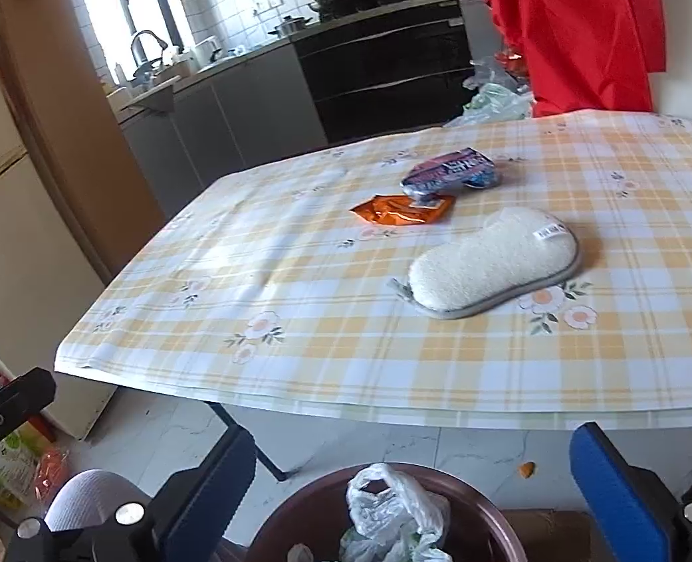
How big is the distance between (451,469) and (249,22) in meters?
2.942

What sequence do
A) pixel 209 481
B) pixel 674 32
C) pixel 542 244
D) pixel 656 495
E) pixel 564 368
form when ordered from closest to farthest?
pixel 656 495 → pixel 209 481 → pixel 564 368 → pixel 542 244 → pixel 674 32

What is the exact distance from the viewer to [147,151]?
1.493 m

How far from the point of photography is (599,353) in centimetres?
24.2

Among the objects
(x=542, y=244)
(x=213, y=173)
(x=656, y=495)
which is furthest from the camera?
(x=213, y=173)

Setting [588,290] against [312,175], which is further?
[312,175]

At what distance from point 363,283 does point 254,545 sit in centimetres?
27.8

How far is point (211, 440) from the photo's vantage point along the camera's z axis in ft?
3.170

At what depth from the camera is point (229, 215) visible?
0.702m

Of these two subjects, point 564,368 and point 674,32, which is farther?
point 674,32

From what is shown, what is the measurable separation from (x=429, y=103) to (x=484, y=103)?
794 mm

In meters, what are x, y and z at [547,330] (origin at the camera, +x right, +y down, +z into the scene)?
(0.148, 0.035, 0.276)

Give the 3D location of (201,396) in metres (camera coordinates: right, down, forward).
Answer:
(-0.141, 0.106, 0.364)

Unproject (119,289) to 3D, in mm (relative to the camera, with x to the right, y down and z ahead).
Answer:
(-405, 7, 649)

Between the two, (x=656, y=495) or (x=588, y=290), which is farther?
(x=588, y=290)

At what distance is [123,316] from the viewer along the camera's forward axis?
1.810 feet

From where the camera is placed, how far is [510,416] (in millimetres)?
237

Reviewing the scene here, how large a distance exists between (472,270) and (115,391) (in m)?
1.405

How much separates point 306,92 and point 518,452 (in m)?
2.077

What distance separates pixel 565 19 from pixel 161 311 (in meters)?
0.746

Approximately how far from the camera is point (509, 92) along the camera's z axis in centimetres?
120.3

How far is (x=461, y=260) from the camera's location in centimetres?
34.2

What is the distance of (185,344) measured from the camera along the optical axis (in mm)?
430
